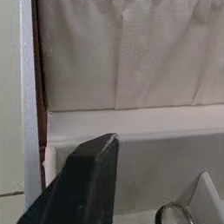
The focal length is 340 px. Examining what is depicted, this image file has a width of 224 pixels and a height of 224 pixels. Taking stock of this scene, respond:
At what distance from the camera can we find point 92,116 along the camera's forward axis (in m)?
0.151

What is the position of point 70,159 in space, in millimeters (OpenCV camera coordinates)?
(-9, 10, 77)

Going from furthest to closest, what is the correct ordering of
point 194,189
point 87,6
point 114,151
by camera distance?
point 194,189, point 87,6, point 114,151

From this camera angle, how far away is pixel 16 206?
0.579ft

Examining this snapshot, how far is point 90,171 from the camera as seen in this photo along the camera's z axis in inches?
2.80

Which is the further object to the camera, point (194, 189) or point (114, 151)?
point (194, 189)

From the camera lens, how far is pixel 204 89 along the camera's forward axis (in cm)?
15.6

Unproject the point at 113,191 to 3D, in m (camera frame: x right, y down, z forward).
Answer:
(0.000, 0.020, 0.087)

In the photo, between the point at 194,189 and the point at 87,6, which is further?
the point at 194,189

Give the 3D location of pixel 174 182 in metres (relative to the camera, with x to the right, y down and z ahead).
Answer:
(0.028, 0.032, 0.153)

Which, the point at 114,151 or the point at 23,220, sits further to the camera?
the point at 114,151

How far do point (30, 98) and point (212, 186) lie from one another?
0.099 metres

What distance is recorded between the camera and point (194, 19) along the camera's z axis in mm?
140

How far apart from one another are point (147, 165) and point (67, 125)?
0.123 ft

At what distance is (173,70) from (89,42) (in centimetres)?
3.9

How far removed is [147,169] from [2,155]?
9.3cm

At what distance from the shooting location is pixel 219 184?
0.160 m

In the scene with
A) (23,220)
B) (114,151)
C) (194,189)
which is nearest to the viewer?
(23,220)

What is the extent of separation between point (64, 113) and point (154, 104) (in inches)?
1.58

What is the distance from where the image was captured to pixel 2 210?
17.5 cm

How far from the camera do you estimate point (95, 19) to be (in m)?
0.135

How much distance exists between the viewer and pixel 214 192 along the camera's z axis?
0.489 feet

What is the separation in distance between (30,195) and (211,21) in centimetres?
10.6
